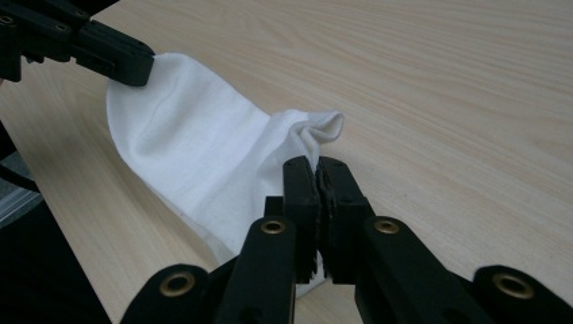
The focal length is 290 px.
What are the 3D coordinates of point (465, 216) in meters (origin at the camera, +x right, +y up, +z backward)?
(0.100, -0.031, -0.162)

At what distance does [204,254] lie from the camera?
176 millimetres

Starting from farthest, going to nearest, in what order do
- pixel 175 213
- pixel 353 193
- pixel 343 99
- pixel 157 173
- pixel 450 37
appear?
pixel 450 37 → pixel 343 99 → pixel 175 213 → pixel 157 173 → pixel 353 193

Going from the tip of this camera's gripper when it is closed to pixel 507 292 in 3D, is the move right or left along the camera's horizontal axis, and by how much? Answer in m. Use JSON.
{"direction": "right", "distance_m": 0.032}

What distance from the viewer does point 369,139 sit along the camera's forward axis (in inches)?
7.96

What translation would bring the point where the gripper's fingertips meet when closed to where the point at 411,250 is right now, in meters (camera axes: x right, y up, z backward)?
(0.018, -0.013, 0.049)

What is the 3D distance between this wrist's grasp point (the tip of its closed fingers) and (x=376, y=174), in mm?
88

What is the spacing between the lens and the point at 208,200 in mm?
160

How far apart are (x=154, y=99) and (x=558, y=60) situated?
0.937 feet

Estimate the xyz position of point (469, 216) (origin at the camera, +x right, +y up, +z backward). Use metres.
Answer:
(0.102, -0.031, -0.162)

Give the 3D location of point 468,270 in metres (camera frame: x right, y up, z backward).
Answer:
(0.092, -0.055, -0.147)

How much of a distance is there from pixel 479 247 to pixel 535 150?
0.077 meters

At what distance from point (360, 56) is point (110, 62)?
0.622 ft

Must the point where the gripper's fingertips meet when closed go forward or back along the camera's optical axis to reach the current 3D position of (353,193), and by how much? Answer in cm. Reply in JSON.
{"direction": "back", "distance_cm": 3.3}

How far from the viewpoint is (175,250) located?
7.10 inches

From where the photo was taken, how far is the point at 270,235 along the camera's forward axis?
0.067 metres

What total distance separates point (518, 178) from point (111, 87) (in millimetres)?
250

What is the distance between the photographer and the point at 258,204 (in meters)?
0.127

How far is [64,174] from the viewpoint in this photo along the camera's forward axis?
0.765 feet

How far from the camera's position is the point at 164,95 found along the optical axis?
183 mm

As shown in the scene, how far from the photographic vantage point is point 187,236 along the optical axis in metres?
0.184

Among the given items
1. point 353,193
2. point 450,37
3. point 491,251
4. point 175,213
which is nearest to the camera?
point 353,193

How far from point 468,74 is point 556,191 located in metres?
0.102

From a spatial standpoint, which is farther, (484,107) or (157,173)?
(484,107)

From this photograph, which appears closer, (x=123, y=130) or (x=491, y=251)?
(x=491, y=251)

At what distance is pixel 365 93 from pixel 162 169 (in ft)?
0.511

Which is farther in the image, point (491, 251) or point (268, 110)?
point (268, 110)
